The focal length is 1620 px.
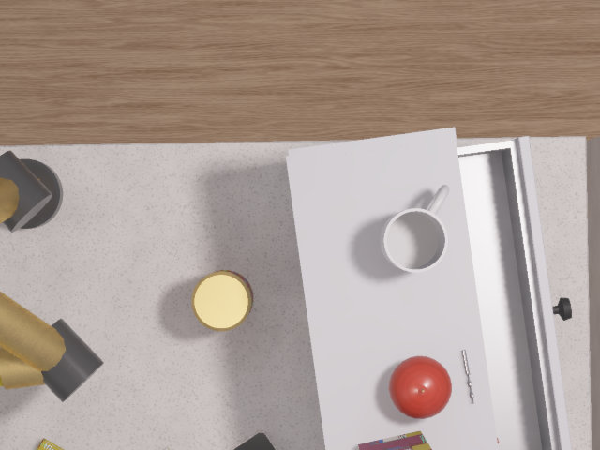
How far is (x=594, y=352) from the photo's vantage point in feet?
7.703

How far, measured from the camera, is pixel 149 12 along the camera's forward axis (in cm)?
303.6

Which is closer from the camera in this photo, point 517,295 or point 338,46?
point 517,295

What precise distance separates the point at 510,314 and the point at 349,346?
0.774 ft

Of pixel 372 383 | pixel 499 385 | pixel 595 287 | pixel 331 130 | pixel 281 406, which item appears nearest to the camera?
pixel 372 383

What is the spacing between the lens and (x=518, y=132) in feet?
9.954

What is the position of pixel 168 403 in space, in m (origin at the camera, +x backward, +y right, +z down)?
(-2.101, -0.171, 0.232)

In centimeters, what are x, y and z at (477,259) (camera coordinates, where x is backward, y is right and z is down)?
(-196.1, 21.5, 4.1)

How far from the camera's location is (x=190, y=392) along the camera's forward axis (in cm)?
210.2

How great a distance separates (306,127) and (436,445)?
1282mm

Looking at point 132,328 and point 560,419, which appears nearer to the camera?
point 560,419

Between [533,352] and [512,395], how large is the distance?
2.94 inches

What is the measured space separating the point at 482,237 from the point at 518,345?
0.138 metres

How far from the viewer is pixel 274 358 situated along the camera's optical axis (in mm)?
2102

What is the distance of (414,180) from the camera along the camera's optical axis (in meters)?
1.838

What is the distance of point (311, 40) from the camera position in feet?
9.958

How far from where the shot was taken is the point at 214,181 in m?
2.104
